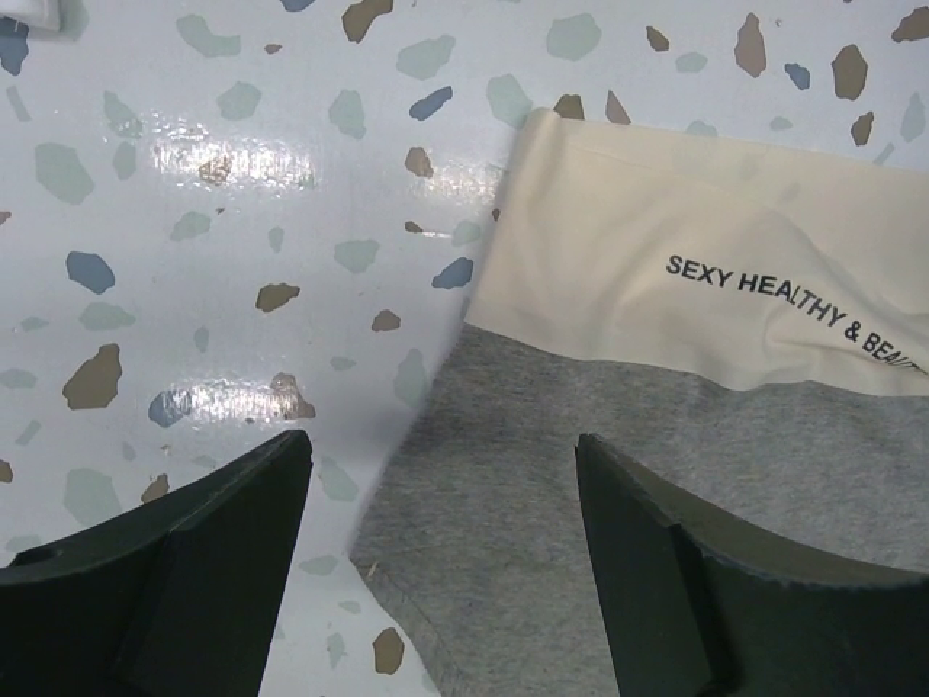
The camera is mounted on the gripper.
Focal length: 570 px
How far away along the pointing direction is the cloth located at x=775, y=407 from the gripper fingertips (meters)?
0.052 meters
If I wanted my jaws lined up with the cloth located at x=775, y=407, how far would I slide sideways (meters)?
0.129 meters to the right
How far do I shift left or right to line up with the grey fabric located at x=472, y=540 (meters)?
0.008 meters to the right
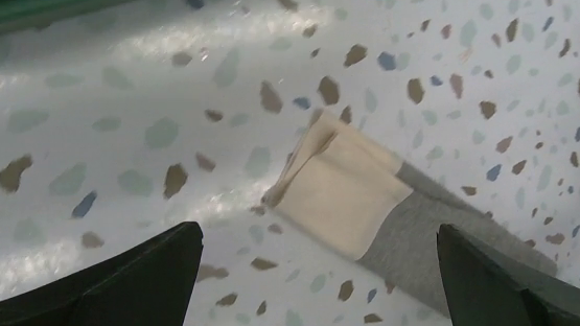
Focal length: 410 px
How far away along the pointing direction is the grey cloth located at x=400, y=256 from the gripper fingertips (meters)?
0.077 meters
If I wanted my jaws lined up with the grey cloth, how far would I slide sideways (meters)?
0.055 meters to the right
